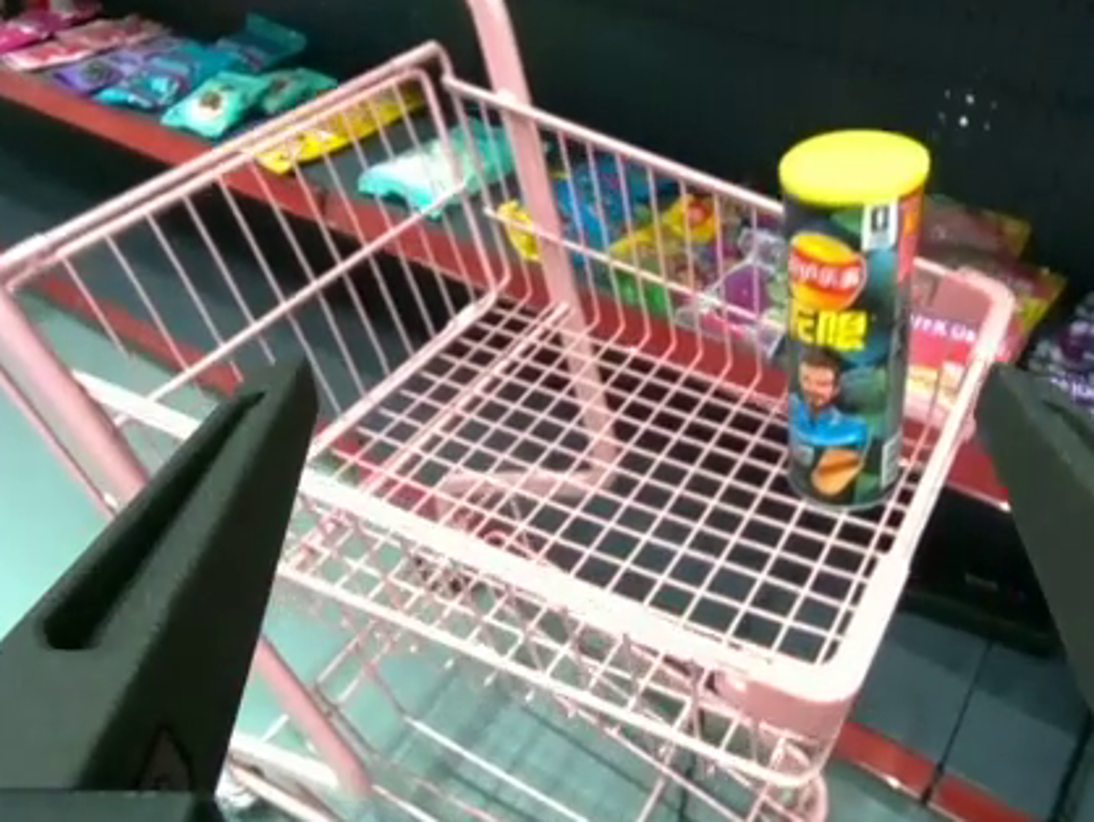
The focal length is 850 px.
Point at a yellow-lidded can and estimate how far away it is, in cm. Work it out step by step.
Position in the image: (854, 174)
Edge pixels: (789, 319), (906, 319)
Apparent span = 906 - 789 = 117 px
True span ~ 5.8 cm
Distance = focal length * true span / apparent span = 850 * 5.8 / 117 = 42.1 cm
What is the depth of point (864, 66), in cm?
85.4
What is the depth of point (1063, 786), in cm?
89.1
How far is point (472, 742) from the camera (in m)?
1.03
